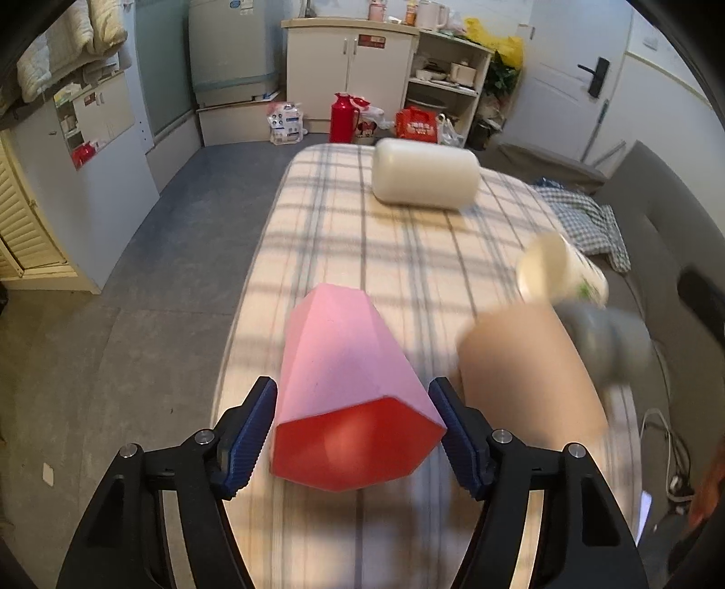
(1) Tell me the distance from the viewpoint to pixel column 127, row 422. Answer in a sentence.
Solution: The estimated depth of pixel column 127, row 422 from the camera is 55 centimeters.
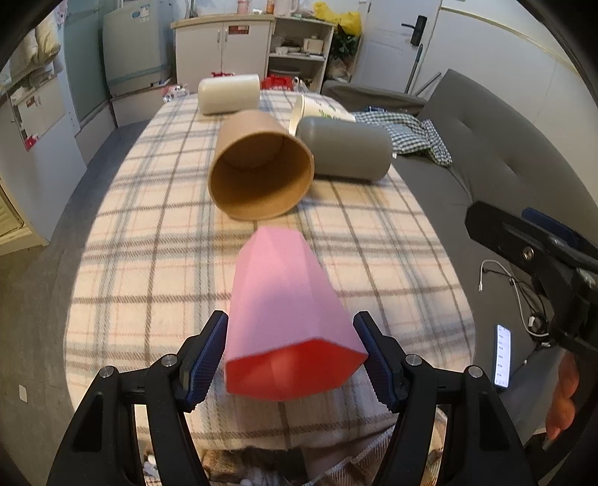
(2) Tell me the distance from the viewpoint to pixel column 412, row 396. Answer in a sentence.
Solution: The estimated depth of pixel column 412, row 396 from the camera is 6 centimeters.
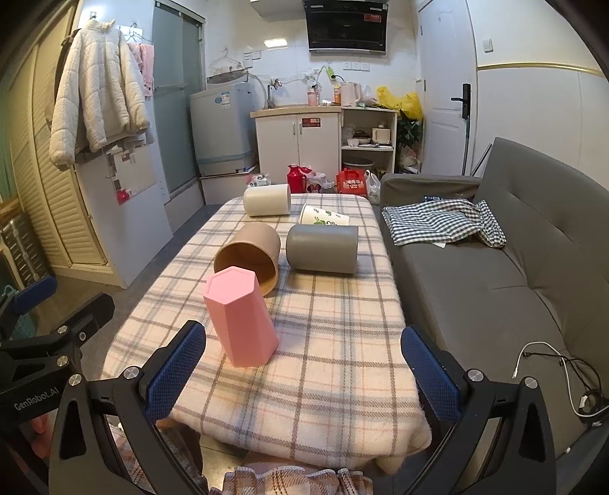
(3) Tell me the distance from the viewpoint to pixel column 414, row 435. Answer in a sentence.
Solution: The estimated depth of pixel column 414, row 435 from the camera is 15 centimeters.
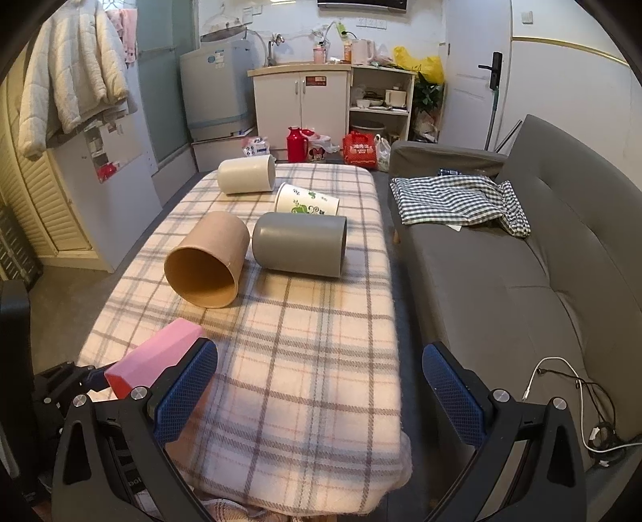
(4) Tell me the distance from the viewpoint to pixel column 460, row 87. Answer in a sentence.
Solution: The estimated depth of pixel column 460, row 87 from the camera is 121 centimeters.
